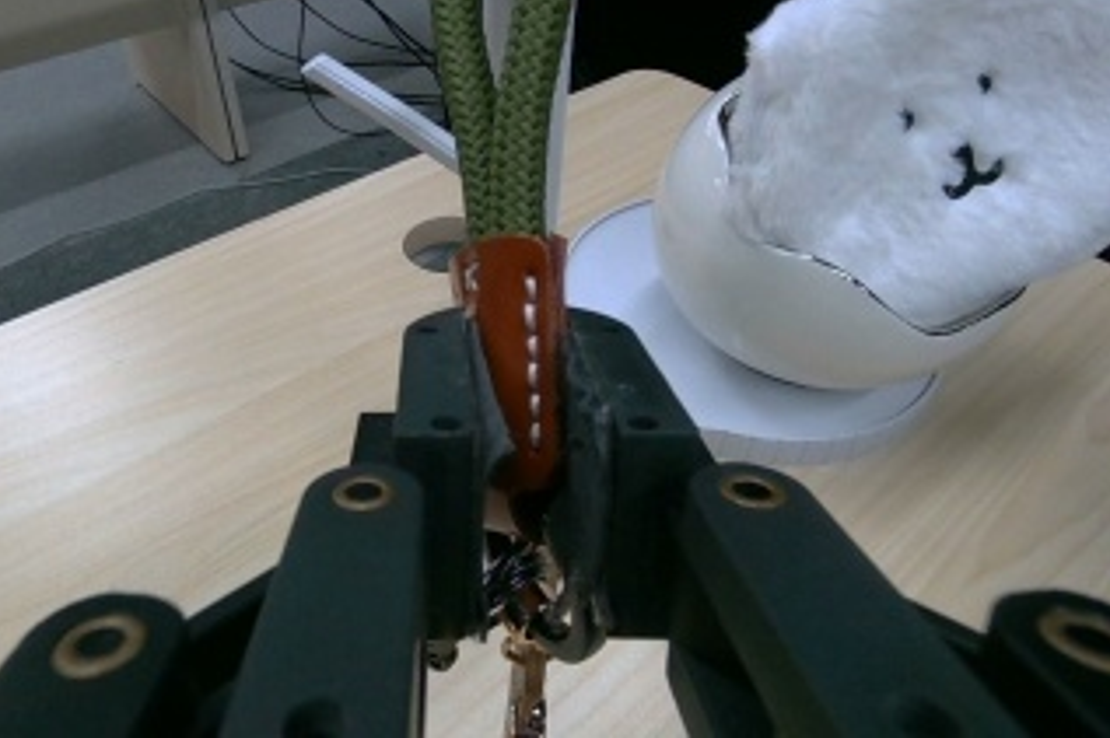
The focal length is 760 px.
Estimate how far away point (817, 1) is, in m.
0.236
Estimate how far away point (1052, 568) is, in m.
0.267
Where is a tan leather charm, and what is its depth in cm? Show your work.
Location: (509, 267)
Opposite edges: (509, 236), (509, 491)
Apparent span = 491 − 236 = 255 px
Actual span ≈ 3.0 cm
Distance from the camera = focal length × actual span ÷ apparent span = 760 × 3.0 ÷ 255 = 8.9 cm
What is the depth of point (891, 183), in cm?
25.0
